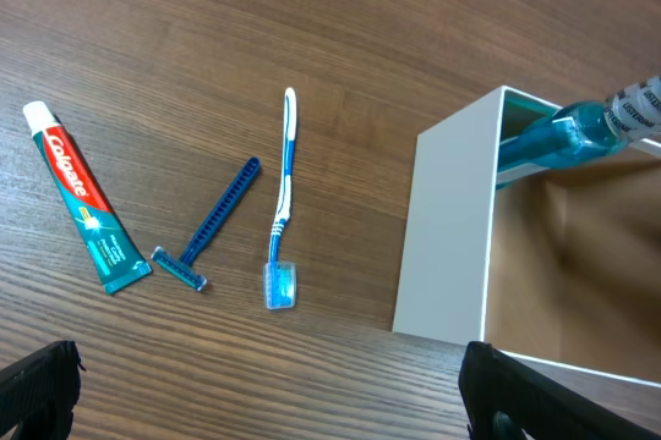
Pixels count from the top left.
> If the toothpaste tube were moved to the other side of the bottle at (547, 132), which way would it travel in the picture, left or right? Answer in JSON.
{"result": "right"}
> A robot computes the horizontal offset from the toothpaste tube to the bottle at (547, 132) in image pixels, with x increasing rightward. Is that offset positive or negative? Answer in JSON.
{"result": "positive"}
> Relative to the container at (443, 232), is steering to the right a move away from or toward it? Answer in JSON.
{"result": "toward"}
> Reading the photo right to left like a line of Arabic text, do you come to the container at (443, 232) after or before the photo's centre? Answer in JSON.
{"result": "before"}
